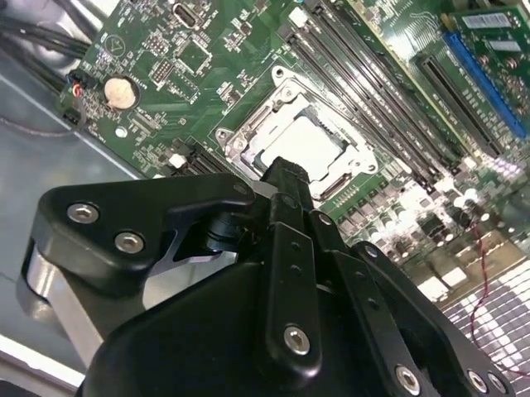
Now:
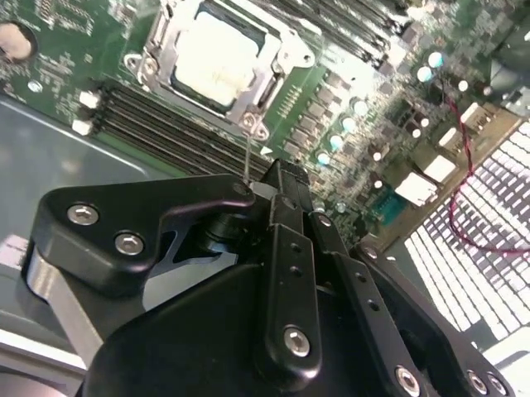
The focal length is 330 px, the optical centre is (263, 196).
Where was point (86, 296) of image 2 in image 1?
on the gripper
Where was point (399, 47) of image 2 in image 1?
[449, 180]
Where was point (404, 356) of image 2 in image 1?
on the gripper
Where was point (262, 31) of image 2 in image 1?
[345, 140]
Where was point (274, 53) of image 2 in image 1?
[349, 159]
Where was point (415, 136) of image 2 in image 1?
[438, 245]
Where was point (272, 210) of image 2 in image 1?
on the gripper
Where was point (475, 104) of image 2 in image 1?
[490, 233]
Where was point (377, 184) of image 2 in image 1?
hidden
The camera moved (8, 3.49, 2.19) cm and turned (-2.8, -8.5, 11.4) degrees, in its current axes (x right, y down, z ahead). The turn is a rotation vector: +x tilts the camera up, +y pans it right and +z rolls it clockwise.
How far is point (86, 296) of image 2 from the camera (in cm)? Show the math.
Same point in image 1: it moves with the camera, so can't triangulate
Estimated depth: about 6.8 cm
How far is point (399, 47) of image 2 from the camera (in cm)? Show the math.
Same point in image 1: (449, 180)
Lens distortion: small
Corrected for the turn = (449, 180) rotated by (2.8, 8.5, -11.4) degrees = (512, 116)
Shift in x = 512 - 399 = 113 px
Pixels from centre = 512 - 263 = 249 px
Depth = (focal length * move right - pixels from centre * move ahead) / shift = (330 * 8 - 249 * 2.19) / 113 = (2640 - 545.31) / 113 = 2094.69 / 113 = 18.5 cm
